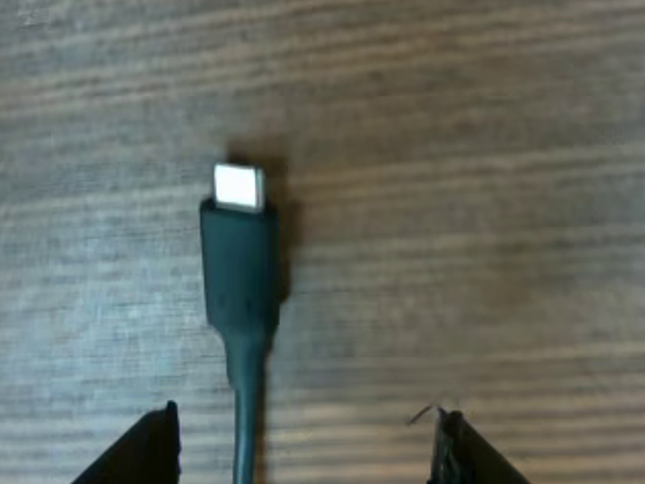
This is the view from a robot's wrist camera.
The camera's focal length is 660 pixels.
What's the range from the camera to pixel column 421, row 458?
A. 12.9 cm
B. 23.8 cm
A
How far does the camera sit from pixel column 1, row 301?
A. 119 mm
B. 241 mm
A
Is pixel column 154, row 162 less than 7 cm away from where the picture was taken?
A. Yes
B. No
B
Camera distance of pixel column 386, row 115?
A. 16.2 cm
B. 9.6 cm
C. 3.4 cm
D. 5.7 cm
B
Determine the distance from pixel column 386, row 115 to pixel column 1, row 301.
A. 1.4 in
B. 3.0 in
B
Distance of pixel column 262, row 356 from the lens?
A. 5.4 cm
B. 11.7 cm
B
